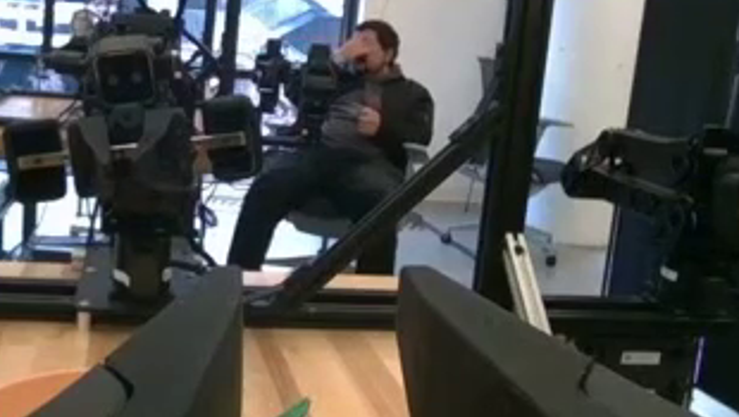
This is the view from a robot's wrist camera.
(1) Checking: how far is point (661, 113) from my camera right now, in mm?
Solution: 2893
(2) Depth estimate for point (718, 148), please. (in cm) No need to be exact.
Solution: 85
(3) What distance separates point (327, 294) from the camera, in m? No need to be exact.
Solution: 0.82
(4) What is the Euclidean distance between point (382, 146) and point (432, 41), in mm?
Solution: 1347
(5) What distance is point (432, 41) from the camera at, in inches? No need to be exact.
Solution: 167
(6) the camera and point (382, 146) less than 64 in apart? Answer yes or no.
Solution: No.
